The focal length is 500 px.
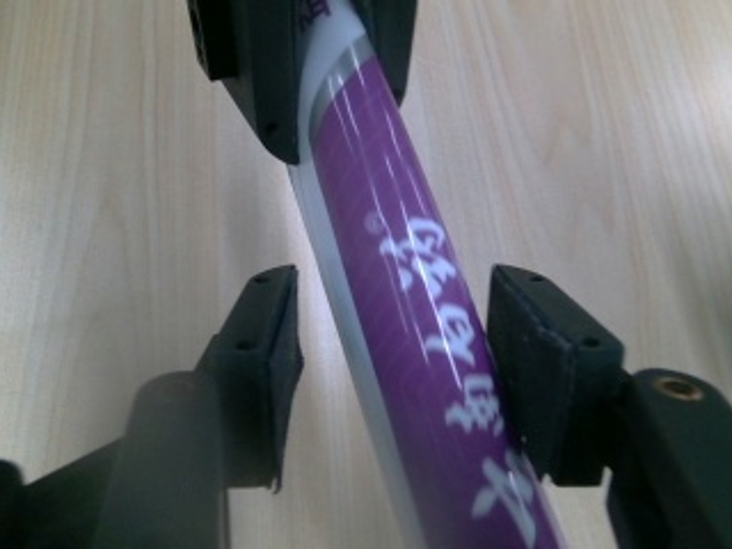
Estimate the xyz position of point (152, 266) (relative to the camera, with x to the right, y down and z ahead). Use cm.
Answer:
(-7.1, -0.3, 16.3)

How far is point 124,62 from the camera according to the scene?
0.183 metres

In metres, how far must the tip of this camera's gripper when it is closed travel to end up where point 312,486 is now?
0.075

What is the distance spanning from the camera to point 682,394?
6.8 centimetres

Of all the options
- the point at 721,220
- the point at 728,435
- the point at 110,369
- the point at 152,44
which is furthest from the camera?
the point at 721,220

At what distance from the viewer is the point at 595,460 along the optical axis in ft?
0.239

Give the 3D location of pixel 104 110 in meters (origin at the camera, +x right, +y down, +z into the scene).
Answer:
(-0.095, -0.059, 0.176)

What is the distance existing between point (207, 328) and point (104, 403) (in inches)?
1.48

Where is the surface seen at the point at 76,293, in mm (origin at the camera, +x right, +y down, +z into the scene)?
(-93, 6, 156)

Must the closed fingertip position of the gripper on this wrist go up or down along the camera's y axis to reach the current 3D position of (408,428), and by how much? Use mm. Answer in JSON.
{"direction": "down", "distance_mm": 19}

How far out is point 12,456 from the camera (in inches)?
5.51

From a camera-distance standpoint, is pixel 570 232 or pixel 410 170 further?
pixel 570 232

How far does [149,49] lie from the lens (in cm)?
18.6

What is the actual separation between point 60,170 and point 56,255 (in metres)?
0.031

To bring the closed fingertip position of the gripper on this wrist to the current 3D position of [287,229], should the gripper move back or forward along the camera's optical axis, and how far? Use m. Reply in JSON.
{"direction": "forward", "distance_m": 0.063}

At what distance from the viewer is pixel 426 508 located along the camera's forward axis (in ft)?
0.265

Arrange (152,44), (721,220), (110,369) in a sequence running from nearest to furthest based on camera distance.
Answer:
1. (110,369)
2. (152,44)
3. (721,220)

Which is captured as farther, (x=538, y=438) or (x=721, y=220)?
(x=721, y=220)

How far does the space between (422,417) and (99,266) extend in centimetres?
12.7

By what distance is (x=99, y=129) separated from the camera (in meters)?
0.173

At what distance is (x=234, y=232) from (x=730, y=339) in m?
0.191

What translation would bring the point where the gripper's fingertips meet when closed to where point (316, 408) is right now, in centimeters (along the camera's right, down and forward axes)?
(-2.1, 3.7, 4.7)

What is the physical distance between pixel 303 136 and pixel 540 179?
0.135 meters

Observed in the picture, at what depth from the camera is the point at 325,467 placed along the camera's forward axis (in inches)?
6.12

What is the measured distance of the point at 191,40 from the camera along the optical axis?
0.626ft

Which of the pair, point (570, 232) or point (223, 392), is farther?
point (570, 232)

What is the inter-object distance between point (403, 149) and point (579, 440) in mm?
54
